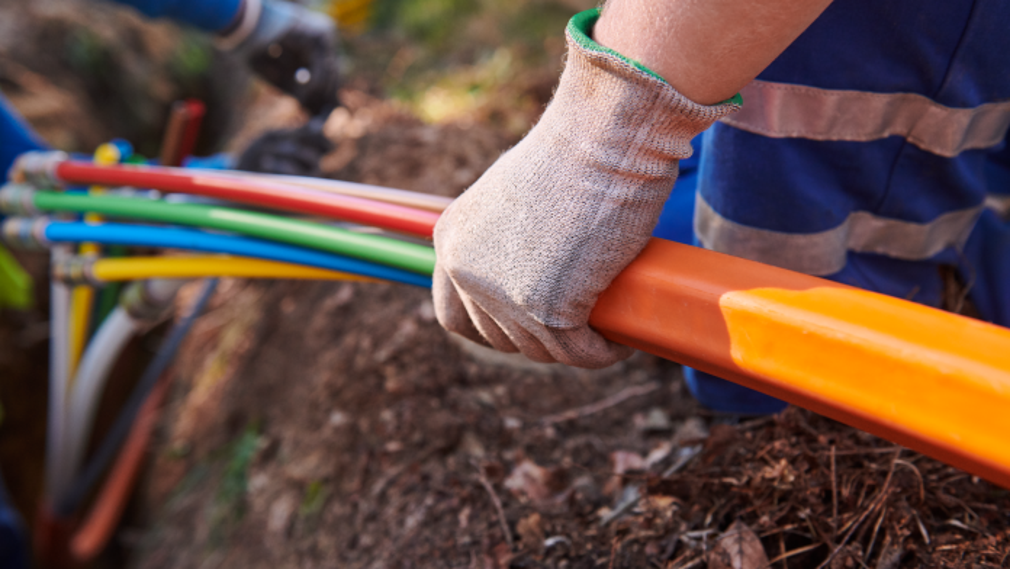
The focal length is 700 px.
Estimate the blue cable @ column 222, row 247's real width, not how big it looks in the image. A rough figure will do. About 11 millimetres.
How wide must the gripper open to fit around the fiber optic cable @ column 254, row 193? A rough figure will do. About 14 millimetres.
Which one is closer up, the blue cable @ column 222, row 247 or the work glove @ column 565, row 208? The work glove.
